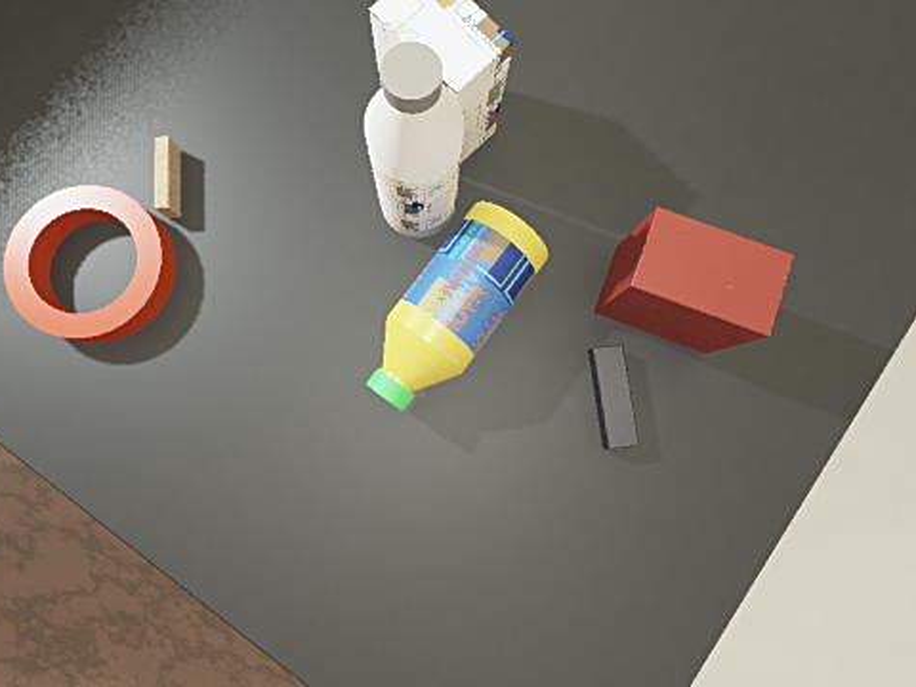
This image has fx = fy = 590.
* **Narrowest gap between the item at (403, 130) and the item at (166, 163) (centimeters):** 14.9cm
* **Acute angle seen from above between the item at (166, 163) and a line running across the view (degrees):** 86°
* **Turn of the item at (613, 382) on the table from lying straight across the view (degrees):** 83°
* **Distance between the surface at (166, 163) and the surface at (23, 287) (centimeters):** 12.9cm
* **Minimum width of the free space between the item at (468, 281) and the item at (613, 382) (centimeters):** 6.3cm
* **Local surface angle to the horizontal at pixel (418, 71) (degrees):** 0°
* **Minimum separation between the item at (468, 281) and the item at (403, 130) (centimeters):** 1.3cm
